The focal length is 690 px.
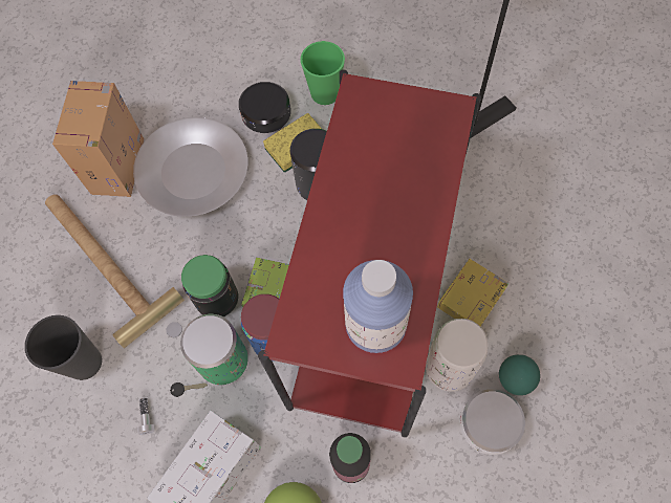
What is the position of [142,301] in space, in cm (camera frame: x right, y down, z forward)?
(-28.6, 7.4, 103.3)

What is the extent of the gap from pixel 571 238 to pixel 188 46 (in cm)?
74.1

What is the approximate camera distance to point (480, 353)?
869 mm

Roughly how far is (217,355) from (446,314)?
0.345 metres

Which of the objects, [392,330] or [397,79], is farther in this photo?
[397,79]

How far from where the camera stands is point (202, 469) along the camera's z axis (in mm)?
886

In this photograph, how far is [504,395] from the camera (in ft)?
3.108

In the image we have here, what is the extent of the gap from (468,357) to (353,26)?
676 millimetres

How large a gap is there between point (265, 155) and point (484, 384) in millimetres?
507

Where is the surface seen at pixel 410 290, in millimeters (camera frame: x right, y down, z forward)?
(69, 36, 637)

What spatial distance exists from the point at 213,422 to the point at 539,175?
637mm

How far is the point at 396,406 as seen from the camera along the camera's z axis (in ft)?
3.180

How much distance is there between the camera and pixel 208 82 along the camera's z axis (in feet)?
3.983

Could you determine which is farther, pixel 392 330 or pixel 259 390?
pixel 259 390

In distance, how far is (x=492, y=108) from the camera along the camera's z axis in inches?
45.62

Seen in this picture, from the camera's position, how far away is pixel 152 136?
3.768ft

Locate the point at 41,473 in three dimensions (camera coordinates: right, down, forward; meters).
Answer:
(-0.405, 0.305, 0.964)

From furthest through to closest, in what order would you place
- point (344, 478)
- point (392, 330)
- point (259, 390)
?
1. point (259, 390)
2. point (344, 478)
3. point (392, 330)

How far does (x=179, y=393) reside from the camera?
0.997m

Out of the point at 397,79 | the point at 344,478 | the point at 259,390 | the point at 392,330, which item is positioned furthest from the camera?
the point at 397,79

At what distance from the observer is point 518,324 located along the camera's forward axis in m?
1.022

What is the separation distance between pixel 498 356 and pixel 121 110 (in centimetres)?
67.6
